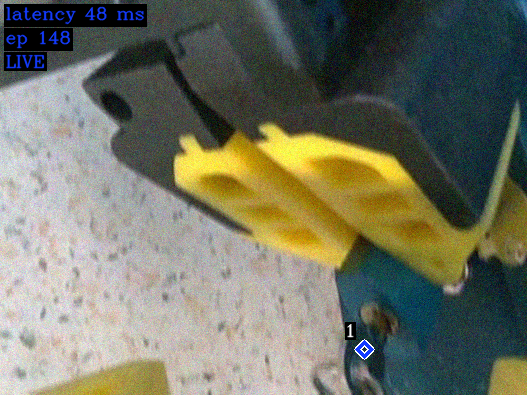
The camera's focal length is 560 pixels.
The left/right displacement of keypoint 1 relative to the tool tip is 7 mm right.
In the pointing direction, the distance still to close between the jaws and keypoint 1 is 12 mm.
